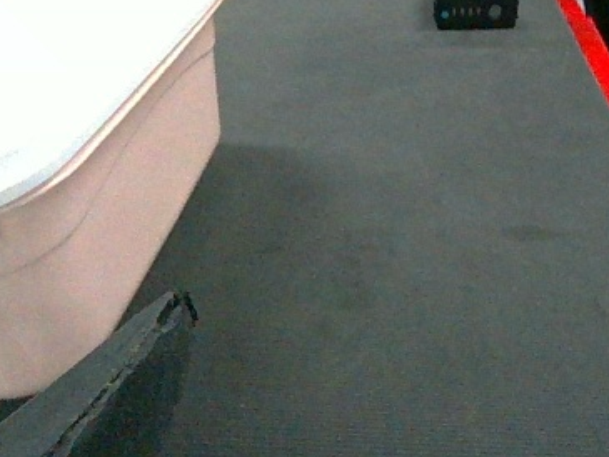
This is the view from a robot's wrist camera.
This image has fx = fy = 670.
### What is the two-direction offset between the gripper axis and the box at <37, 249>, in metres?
0.166 to the left and 0.106 down

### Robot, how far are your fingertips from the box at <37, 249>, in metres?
0.248

